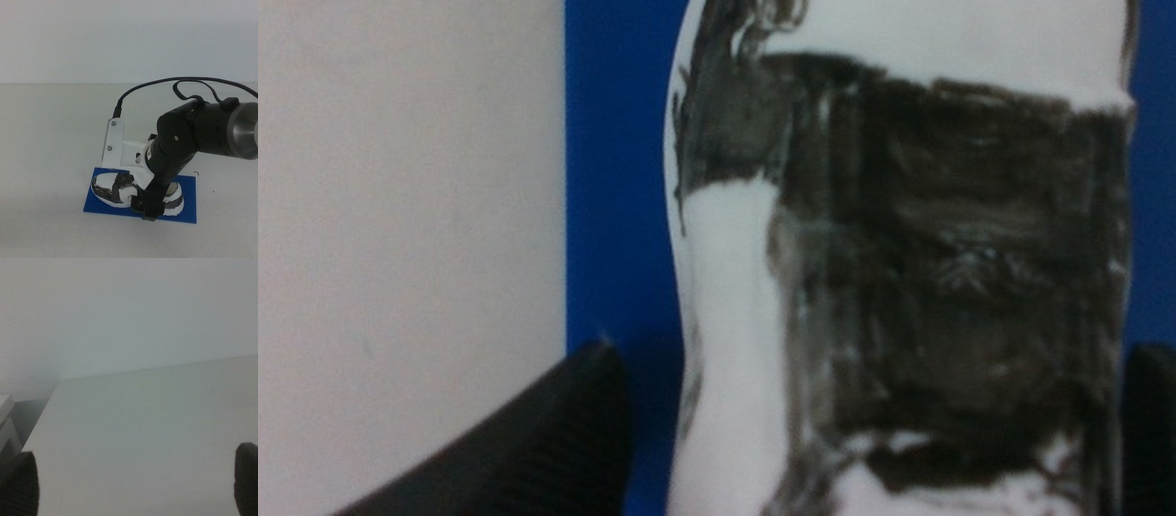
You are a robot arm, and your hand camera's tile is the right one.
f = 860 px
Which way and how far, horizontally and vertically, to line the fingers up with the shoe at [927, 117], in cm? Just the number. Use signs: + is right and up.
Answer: [+0.3, +4.6]
